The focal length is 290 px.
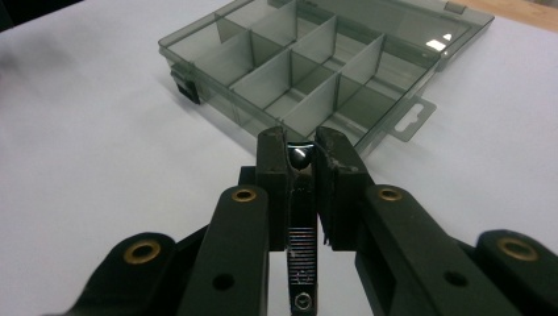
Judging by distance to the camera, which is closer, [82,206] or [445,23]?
[82,206]

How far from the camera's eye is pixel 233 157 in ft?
0.72

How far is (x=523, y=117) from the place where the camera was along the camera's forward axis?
0.23 metres

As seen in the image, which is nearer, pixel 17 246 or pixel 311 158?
pixel 311 158

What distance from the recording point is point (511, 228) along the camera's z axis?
0.17 meters

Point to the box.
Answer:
[316, 59]

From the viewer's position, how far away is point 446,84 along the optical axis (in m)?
0.25

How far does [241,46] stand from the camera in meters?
0.25

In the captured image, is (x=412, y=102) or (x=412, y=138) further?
(x=412, y=138)

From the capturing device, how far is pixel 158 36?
1.095 ft

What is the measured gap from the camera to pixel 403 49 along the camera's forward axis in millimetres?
228

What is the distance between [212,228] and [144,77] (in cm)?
27.3

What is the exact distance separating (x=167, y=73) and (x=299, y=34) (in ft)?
0.46

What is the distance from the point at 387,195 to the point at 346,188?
0.42 inches

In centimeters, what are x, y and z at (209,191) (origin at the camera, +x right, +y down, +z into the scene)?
(-4.9, 2.4, 20.4)

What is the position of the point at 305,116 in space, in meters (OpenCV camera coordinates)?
(0.019, -0.029, 0.203)

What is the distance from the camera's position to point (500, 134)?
0.22m

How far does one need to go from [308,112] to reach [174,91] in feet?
0.47
